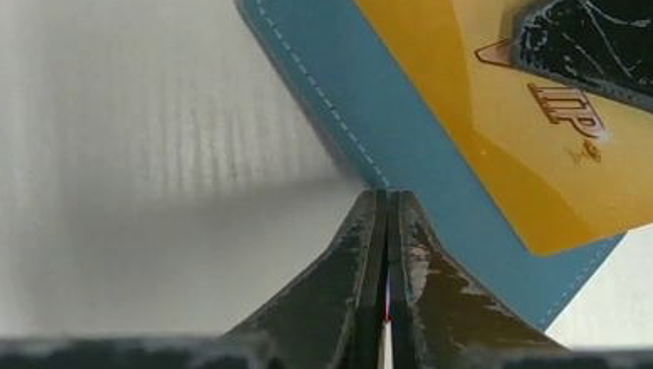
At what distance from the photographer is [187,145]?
147 millimetres

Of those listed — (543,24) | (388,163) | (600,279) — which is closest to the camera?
(543,24)

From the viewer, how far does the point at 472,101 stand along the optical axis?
152 mm

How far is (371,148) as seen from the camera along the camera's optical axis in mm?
157

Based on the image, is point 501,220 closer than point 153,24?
No

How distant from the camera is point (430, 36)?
148 millimetres

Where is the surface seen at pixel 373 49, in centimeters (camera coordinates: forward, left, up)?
(15.4, -1.0, 2.9)

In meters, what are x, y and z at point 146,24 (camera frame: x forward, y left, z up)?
(0.142, 0.034, 0.031)

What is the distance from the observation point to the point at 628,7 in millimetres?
120

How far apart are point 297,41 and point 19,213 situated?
6.1 centimetres

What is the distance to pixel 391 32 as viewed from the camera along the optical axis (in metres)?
0.15

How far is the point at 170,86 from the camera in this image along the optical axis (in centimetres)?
14.4

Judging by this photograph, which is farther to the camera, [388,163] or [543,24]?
[388,163]

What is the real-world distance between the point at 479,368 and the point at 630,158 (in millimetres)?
123

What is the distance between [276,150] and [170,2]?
0.04 metres

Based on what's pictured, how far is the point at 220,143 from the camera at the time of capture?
0.15 meters

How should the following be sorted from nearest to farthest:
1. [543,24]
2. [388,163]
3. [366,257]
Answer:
[366,257], [543,24], [388,163]

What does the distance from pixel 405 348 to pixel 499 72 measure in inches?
3.37

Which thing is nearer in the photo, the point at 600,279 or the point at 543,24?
the point at 543,24

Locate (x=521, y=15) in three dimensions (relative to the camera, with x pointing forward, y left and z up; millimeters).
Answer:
(133, -37, 32)

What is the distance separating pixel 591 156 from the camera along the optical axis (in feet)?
0.48
